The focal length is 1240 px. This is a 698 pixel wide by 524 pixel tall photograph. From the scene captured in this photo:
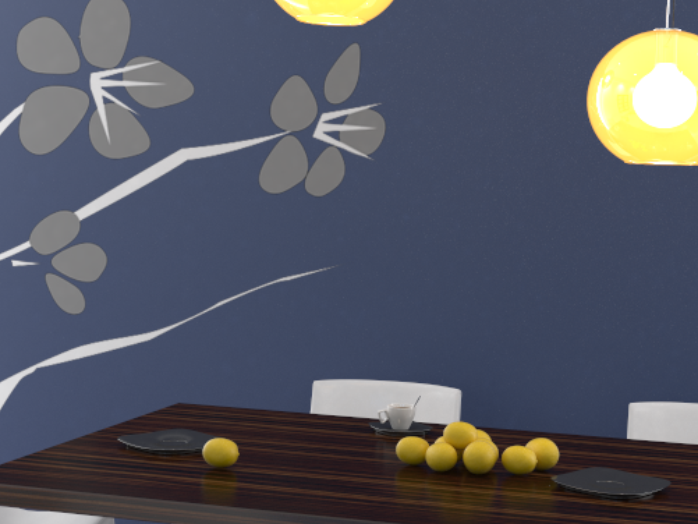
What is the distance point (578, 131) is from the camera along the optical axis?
4.37 metres

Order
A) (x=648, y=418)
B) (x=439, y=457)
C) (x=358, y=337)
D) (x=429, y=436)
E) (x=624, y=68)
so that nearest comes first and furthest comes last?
(x=624, y=68), (x=439, y=457), (x=429, y=436), (x=648, y=418), (x=358, y=337)

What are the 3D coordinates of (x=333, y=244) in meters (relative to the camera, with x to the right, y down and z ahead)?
(-0.06, -0.07, 4.66)

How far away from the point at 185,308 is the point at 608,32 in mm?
1911

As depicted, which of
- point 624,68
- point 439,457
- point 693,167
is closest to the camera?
point 624,68

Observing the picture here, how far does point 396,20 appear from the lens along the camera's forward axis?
455 cm

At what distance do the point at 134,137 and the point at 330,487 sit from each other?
2474 millimetres

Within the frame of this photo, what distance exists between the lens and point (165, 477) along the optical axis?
280 cm

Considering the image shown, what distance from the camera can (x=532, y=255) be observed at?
14.6 ft

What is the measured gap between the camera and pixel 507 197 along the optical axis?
175 inches

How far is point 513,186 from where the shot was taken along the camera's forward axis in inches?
175

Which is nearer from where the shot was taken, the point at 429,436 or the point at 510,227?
the point at 429,436

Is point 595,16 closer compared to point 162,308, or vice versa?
point 595,16

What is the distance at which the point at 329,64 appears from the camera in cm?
464

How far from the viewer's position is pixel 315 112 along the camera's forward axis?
4.66 metres

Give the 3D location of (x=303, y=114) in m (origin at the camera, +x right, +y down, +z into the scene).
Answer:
(-0.17, -0.56, 4.67)

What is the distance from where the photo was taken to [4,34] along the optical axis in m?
5.02

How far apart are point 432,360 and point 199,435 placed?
1507 mm

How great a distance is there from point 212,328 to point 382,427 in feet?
5.03

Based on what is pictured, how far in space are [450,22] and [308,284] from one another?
111 centimetres

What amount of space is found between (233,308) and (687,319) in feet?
5.58

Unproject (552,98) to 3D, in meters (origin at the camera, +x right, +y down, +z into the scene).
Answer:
(0.73, -0.59, 4.40)

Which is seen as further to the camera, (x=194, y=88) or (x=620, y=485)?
(x=194, y=88)
